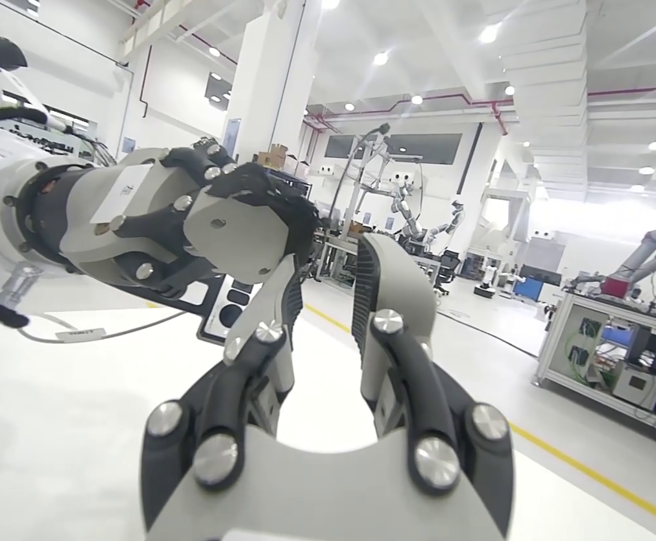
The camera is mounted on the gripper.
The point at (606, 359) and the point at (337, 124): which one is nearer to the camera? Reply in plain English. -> The point at (606, 359), it seems.
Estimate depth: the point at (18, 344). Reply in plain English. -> About 0.41 metres.
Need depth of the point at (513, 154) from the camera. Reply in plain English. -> That's 6.39 metres.
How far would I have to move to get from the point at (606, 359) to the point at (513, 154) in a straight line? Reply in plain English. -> It comes to 5.36 metres.
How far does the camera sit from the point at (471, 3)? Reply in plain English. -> About 3.90 metres from the camera.
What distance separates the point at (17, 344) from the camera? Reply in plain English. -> Its depth is about 0.41 metres.
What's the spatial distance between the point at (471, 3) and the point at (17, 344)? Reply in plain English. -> Estimated: 5.78 metres.
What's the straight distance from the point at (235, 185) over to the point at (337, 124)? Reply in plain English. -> Roughly 7.90 metres.
